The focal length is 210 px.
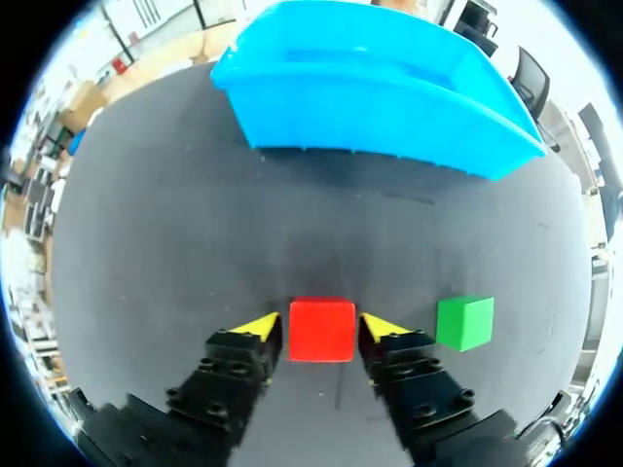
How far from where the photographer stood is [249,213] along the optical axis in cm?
12.2

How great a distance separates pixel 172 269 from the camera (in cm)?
11.2

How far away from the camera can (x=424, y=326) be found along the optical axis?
0.12 m

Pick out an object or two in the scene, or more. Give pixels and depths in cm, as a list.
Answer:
- blue box (390, 108): 8.8 cm
- red cube (321, 329): 8.6 cm
- table (174, 242): 11.5 cm
- green cube (465, 321): 8.9 cm

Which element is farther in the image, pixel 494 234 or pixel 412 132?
pixel 494 234

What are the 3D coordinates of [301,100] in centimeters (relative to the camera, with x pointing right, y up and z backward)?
(-1.0, 7.0, -8.8)

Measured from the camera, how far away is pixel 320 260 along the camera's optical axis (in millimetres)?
120

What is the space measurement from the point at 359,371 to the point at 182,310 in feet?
0.40

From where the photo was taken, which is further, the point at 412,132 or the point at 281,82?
the point at 412,132

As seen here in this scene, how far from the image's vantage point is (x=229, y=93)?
0.08 meters

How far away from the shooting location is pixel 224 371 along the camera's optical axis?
0.06 m

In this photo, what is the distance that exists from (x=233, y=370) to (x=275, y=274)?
63 mm

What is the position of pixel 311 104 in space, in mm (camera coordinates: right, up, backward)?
(-5, 70, -91)

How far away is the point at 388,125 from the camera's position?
10.2 cm

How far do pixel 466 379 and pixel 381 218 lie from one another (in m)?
0.16

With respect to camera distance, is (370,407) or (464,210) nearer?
(370,407)

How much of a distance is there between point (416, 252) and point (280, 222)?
0.09 metres

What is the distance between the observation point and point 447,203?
13.2 centimetres
